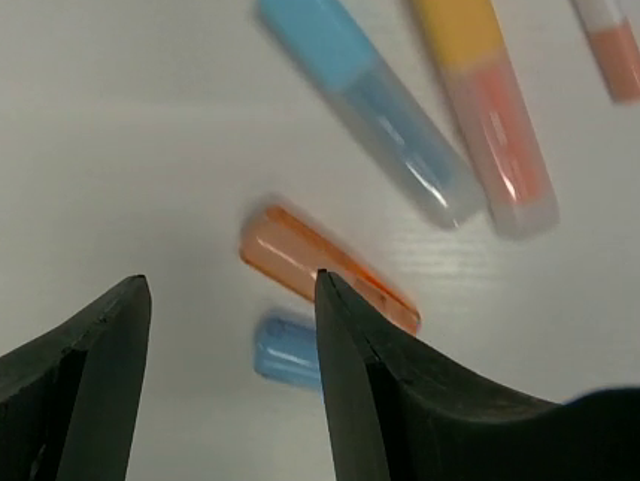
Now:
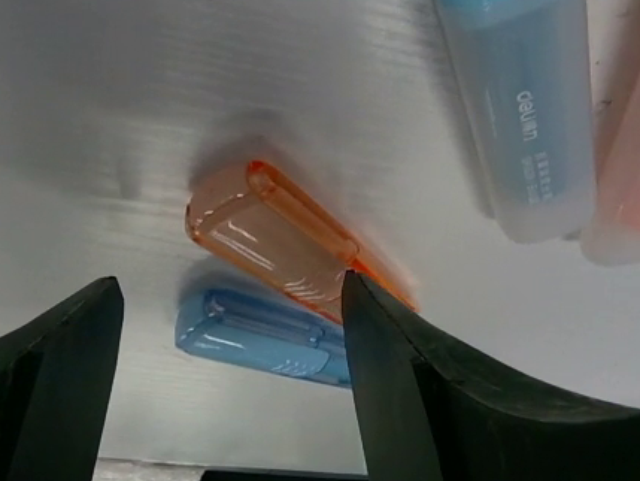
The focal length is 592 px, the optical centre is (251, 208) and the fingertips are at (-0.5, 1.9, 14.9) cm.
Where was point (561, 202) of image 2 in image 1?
[455, 190]
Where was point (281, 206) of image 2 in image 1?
[289, 226]
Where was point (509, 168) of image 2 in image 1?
[404, 169]
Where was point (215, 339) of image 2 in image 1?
[277, 354]
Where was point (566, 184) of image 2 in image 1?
[449, 174]
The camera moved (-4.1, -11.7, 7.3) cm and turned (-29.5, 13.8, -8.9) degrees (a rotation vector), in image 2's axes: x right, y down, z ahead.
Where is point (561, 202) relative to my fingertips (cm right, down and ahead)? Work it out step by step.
Match in image 1: (455, 190)
Lens distortion: small
Without the rotation = (455, 190) rotated by (29.5, -13.8, 8.9) degrees = (347, -114)
Shift in y = -114 - 202 = -316 px
Pixels from centre = -114 - 208 = -322 px
Depth = (focal length * move down - pixels from centre * move ahead) / shift = (592 * (-11.7) - (-322) * 7.3) / (-316) = (-6926.4 - (-2350.6)) / (-316) = -4575.8 / (-316) = 14.5 cm
Right of the camera = (x - centre x) * depth / focal length = (561 - 251) * 14.5 / 592 = 7.6 cm
Down from the camera = (y - centre y) * depth / focal length = (202 - 208) * 14.5 / 592 = -0.1 cm
Offset = (right, down, depth) - fingertips = (7.6, -0.1, 14.5) - (-0.5, 1.9, 14.9) = (8.1, -2.0, -0.4) cm
If I closed now, would that point be between the fingertips? no
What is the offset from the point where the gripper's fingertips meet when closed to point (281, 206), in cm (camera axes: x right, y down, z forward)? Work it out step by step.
Match in image 1: (289, 226)
Lens distortion: small
Without the rotation = (289, 226) rotated by (29.5, -13.8, 8.9) degrees = (161, -112)
Shift in y = -112 - 206 = -318 px
Pixels from centre = -112 - 208 = -320 px
Depth = (focal length * move down - pixels from centre * move ahead) / shift = (592 * (-11.7) - (-320) * 7.3) / (-318) = (-6926.4 - (-2336)) / (-318) = -4590.4 / (-318) = 14.4 cm
Right of the camera = (x - centre x) * depth / focal length = (281 - 251) * 14.4 / 592 = 0.7 cm
Down from the camera = (y - centre y) * depth / focal length = (206 - 208) * 14.4 / 592 = 0.0 cm
Offset = (right, down, depth) - fingertips = (0.7, 0.0, 14.4) - (-0.5, 1.9, 14.9) = (1.2, -1.9, -0.5) cm
If I closed now, would that point be between the fingertips? maybe
